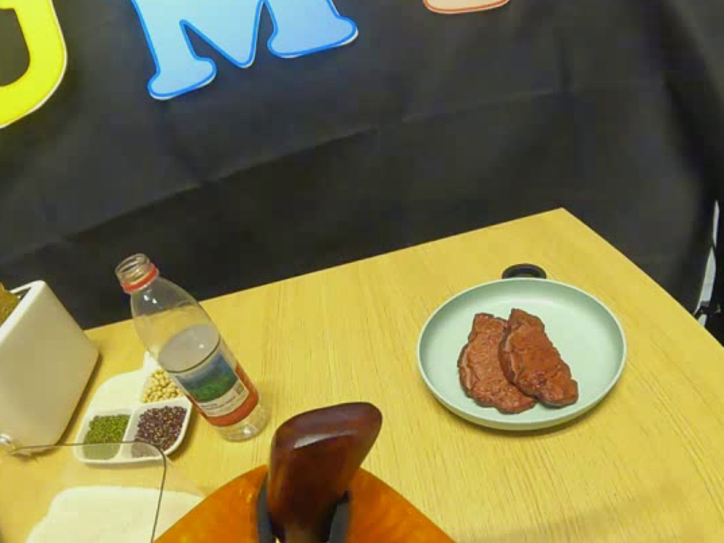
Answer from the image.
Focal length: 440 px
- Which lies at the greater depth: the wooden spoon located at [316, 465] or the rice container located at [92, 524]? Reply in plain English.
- Checking the wooden spoon located at [316, 465] against the rice container located at [92, 524], the farther from the camera turns out to be the rice container.
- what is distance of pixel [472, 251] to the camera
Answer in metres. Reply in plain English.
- Pixel [472, 251] sits 0.585 m from the camera.
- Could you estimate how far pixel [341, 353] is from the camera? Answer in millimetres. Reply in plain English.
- Pixel [341, 353] has a depth from the camera of 471 mm.
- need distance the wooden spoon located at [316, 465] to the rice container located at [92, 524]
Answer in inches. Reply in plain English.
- The straight-line distance between the wooden spoon located at [316, 465] and the rice container located at [92, 524] is 15.2 in.
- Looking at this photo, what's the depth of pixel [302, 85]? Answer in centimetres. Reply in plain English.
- Looking through the camera, pixel [302, 85] is about 61.8 cm away.
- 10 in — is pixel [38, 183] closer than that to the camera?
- No
